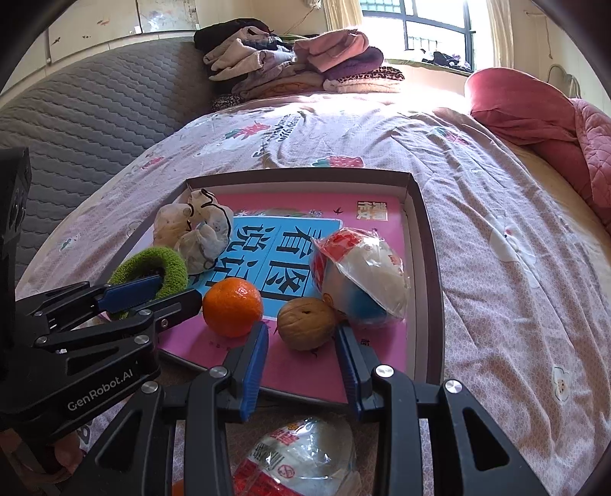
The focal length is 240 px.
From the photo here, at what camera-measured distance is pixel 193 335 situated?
0.16m

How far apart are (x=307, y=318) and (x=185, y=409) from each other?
3.18 inches

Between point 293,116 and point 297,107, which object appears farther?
point 297,107

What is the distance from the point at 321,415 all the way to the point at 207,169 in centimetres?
40.6

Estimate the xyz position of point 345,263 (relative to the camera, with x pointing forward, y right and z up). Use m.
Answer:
(0.121, 0.022, 0.002)

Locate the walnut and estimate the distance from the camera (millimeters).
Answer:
(306, 328), 126 millimeters

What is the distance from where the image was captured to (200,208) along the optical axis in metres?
0.21

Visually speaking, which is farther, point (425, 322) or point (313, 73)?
point (313, 73)

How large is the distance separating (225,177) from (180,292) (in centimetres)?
20.2

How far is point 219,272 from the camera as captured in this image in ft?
0.64

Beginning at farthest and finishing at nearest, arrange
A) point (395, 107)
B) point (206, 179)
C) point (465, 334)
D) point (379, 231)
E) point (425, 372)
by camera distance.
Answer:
1. point (395, 107)
2. point (206, 179)
3. point (379, 231)
4. point (465, 334)
5. point (425, 372)

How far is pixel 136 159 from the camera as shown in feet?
1.89

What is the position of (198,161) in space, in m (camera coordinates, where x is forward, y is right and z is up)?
(0.398, -0.208, 0.209)

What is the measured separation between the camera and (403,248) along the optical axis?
184 millimetres

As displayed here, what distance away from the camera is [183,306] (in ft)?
0.43

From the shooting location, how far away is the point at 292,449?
69 millimetres

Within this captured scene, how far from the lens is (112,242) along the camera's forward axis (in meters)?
0.26

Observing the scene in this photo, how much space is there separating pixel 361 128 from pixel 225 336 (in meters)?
0.43
